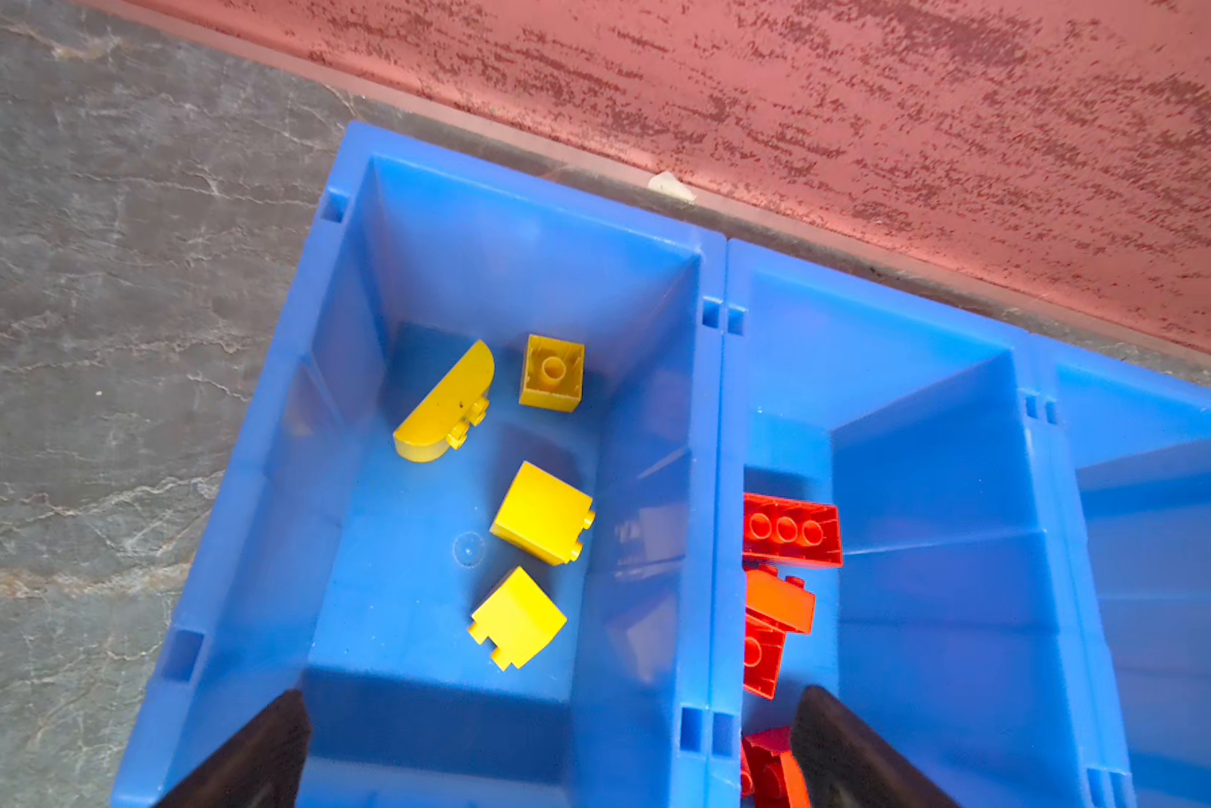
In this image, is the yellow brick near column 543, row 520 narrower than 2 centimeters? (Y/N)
N

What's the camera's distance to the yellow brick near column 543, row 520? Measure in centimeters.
23.4

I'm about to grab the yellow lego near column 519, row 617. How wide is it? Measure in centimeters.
3.2

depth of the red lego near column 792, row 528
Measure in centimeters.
27.2

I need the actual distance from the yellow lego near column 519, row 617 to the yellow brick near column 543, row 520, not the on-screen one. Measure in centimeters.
4.2

